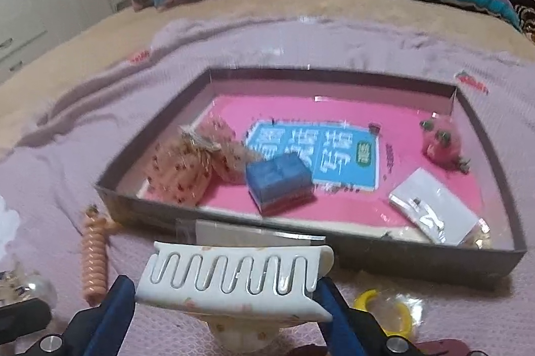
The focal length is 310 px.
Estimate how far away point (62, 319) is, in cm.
19.4
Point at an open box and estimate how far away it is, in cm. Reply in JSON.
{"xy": [361, 252], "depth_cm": 16.2}
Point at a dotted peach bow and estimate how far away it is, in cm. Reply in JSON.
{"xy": [190, 164], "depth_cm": 23.6}
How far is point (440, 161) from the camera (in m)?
0.22
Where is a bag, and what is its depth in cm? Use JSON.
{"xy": [386, 305], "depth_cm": 15.8}
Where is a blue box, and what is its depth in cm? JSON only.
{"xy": [279, 183], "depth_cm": 21.3}
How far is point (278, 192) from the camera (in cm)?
21.5
